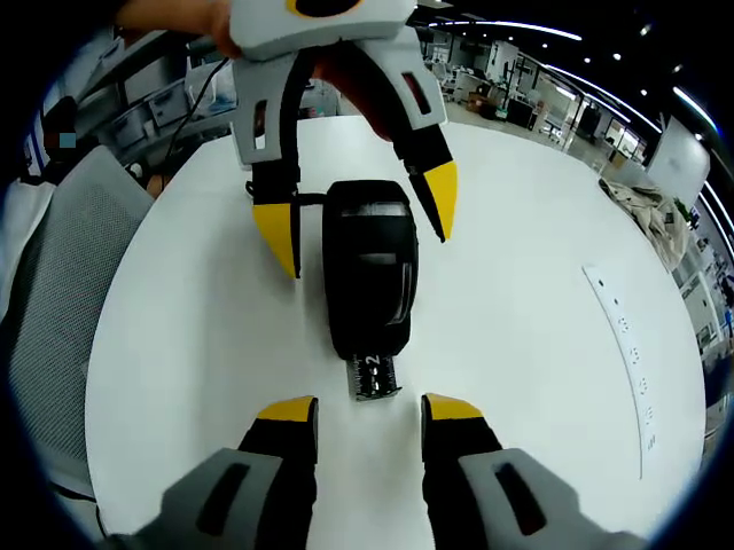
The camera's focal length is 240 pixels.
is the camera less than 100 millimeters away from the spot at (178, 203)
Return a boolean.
False

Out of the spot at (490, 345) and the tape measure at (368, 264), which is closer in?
The tape measure at (368, 264).

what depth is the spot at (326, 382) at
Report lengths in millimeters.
139 millimeters.

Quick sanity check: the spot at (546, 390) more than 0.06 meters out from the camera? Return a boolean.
True

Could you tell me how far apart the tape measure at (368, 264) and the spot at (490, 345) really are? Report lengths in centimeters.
11.7 centimeters.

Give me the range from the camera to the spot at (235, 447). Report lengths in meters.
0.107 meters.

